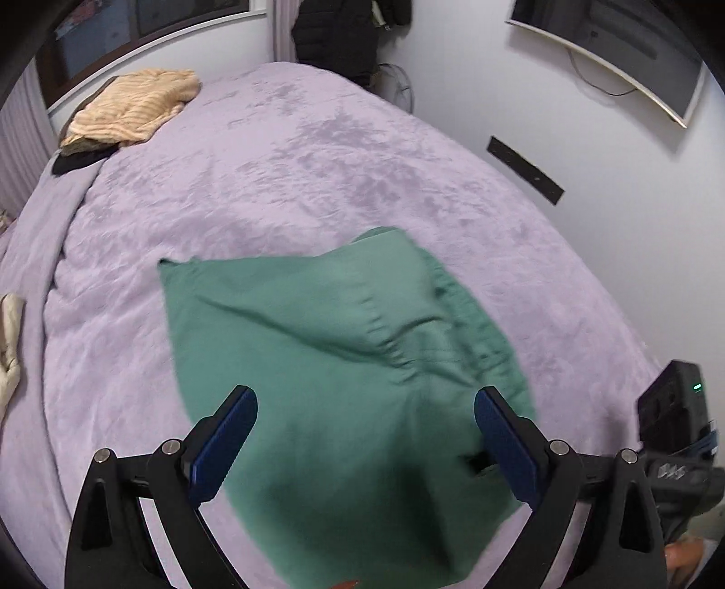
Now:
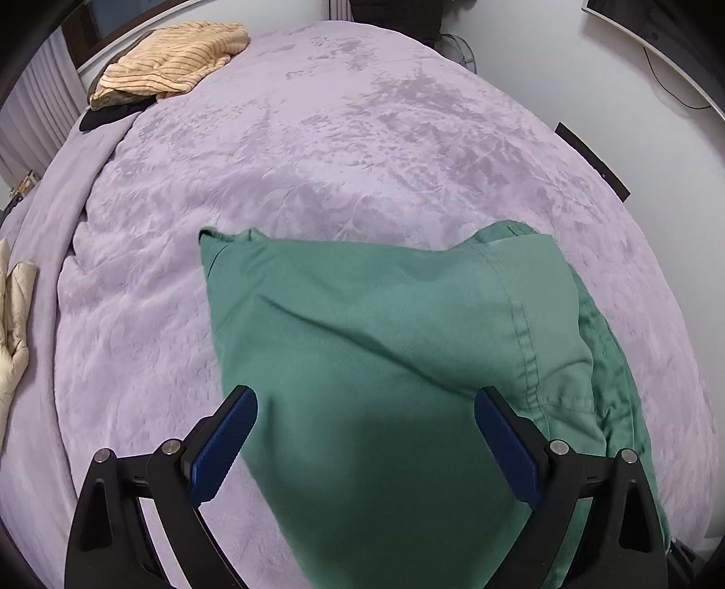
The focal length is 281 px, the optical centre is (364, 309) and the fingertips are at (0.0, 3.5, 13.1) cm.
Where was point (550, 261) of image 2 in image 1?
[397, 248]
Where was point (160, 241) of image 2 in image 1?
[130, 272]
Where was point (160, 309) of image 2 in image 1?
[132, 322]
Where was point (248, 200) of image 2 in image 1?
[194, 237]
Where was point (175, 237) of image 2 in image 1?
[141, 268]
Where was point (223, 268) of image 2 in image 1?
[173, 284]
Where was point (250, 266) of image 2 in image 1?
[189, 281]
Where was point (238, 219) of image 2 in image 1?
[187, 251]
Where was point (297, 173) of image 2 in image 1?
[229, 213]
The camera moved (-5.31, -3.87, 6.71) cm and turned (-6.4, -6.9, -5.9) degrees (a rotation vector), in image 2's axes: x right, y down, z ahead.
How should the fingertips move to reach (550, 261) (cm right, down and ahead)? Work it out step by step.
Match in image 1: (397, 248)
Lens distortion: too large to triangulate
Depth by eye ≈ 15.9 cm
Right of the camera ≈ 12.7 cm
Down from the camera ≈ -3.3 cm
From the fingertips = (right, down, depth) - fingertips = (12.7, -3.3, 15.9) - (0.0, 3.5, 13.1) = (12.7, -6.8, 2.8) cm
Between the fingers? no
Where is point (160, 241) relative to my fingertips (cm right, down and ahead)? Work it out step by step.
Match in image 1: (130, 272)
Lens distortion: too large to triangulate
Depth by eye ≈ 22.0 cm
Right of the camera ≈ -20.4 cm
Down from the camera ≈ -6.8 cm
From the fingertips = (right, down, depth) - fingertips = (-20.4, -6.8, 22.0) - (0.0, 3.5, 13.1) = (-20.4, -10.3, 8.9) cm
Between the fingers? no
